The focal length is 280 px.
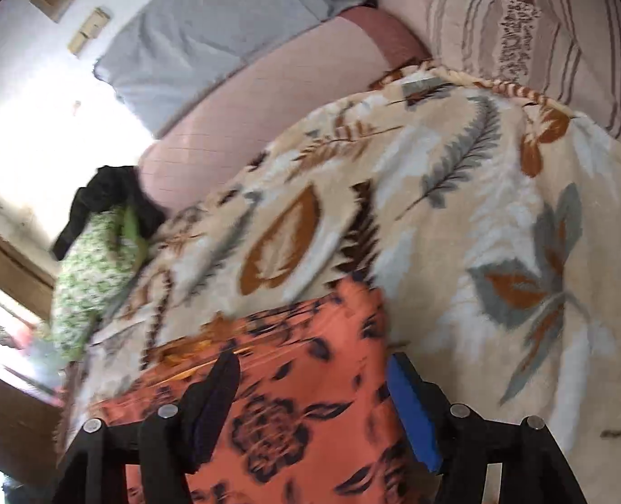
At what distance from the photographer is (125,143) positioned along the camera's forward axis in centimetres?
70.1

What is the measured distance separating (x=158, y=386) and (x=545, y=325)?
42.4 centimetres

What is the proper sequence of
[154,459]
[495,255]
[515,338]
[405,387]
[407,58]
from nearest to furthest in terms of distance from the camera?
1. [154,459]
2. [405,387]
3. [515,338]
4. [495,255]
5. [407,58]

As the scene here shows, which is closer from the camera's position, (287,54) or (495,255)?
(495,255)

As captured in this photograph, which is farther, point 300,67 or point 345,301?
point 300,67

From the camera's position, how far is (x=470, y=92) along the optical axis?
34.3cm

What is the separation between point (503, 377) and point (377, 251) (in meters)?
0.169

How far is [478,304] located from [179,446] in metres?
0.207

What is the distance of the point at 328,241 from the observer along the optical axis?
1.052ft

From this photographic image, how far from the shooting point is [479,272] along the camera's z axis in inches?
7.71

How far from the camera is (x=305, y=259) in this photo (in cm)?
32.8

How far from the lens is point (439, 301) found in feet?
0.666

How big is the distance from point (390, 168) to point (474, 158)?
0.107m

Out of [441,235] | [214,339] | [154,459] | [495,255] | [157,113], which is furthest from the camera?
[157,113]

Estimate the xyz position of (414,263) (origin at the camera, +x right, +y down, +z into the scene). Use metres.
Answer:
(0.093, 0.009, 0.238)

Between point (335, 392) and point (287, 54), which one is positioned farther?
point (287, 54)

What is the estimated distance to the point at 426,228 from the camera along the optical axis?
9.97 inches

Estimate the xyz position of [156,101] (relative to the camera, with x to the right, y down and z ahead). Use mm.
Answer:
(-388, -400, 561)

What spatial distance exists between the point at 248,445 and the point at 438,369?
0.543 ft

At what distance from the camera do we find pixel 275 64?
0.499m

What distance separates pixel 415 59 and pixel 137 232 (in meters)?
0.755

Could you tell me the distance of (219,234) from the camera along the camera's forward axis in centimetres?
48.1

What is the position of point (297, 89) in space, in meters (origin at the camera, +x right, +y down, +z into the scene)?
(-0.025, -0.327, 0.491)
